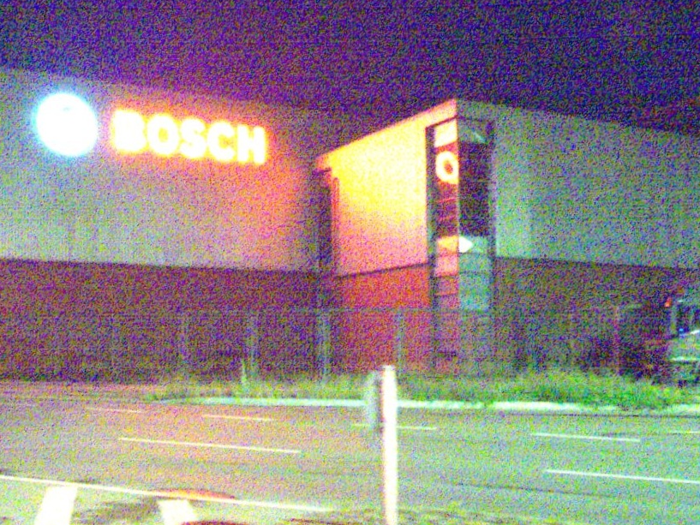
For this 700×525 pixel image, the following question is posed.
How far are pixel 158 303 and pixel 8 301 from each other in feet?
20.2

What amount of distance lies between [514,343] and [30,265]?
60.5 ft

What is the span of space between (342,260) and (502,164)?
818 centimetres

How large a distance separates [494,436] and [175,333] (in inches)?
951

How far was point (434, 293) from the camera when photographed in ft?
105

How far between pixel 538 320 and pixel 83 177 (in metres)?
18.3

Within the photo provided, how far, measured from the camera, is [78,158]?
33408 millimetres

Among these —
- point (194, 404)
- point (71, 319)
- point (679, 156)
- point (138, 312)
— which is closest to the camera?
point (194, 404)

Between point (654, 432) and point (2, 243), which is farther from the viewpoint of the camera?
point (2, 243)

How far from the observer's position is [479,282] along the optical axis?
31330 mm

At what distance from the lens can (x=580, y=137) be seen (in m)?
34.2

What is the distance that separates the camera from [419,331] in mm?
32265

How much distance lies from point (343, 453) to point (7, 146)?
25794mm

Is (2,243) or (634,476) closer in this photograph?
(634,476)

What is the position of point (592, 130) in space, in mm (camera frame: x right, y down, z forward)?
(9087, -4825, 34530)

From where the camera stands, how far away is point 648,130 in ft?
140

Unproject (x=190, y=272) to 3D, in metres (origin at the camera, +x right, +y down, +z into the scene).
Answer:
(-6.76, 0.39, 35.64)

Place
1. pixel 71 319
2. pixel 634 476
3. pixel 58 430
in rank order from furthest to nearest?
pixel 71 319, pixel 58 430, pixel 634 476

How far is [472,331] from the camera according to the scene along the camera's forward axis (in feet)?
96.1

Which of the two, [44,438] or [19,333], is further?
[19,333]

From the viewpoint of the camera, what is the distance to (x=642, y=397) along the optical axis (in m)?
18.0

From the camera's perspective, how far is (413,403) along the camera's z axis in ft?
59.1

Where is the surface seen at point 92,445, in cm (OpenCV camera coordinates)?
(-350, 242, 1117)
